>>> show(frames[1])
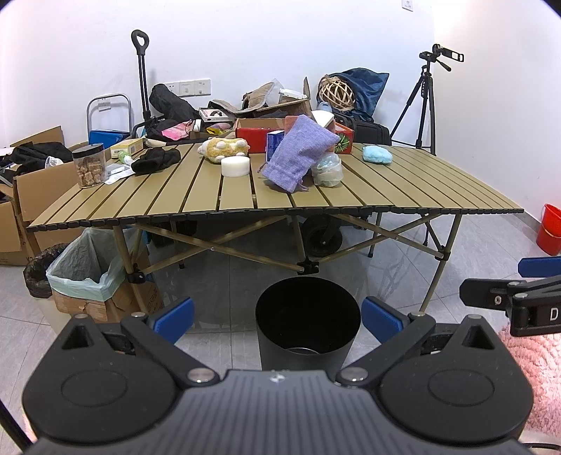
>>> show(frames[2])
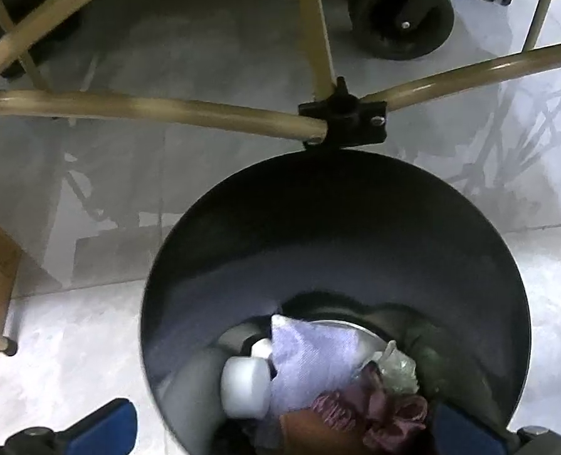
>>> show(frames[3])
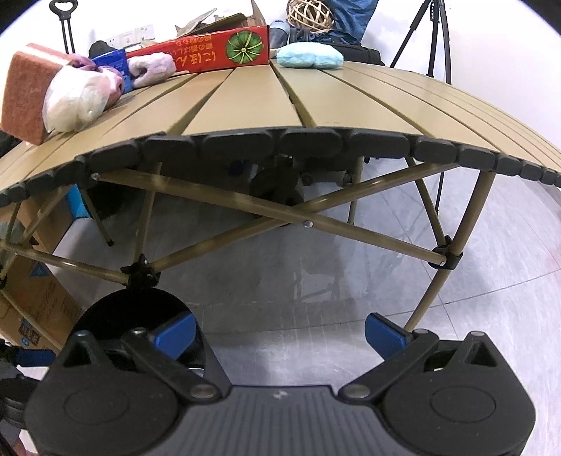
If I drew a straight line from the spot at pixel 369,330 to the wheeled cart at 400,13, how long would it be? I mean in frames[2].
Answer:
About 49.1cm.
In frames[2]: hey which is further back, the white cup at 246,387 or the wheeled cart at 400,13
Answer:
The wheeled cart.
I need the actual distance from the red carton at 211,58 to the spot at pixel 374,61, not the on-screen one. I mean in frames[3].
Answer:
About 59.3cm.
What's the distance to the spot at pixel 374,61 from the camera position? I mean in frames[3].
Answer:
About 62.7cm.
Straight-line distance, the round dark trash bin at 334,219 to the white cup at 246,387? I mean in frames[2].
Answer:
About 18.3cm.
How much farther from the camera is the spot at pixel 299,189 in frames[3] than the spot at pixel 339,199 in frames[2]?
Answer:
40.7cm.
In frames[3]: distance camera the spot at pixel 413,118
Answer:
About 12.3cm.
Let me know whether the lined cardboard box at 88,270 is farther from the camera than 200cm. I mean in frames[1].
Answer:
No.
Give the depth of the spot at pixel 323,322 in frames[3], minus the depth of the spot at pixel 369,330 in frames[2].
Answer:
8.2cm.
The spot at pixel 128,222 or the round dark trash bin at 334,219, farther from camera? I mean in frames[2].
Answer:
The spot at pixel 128,222.
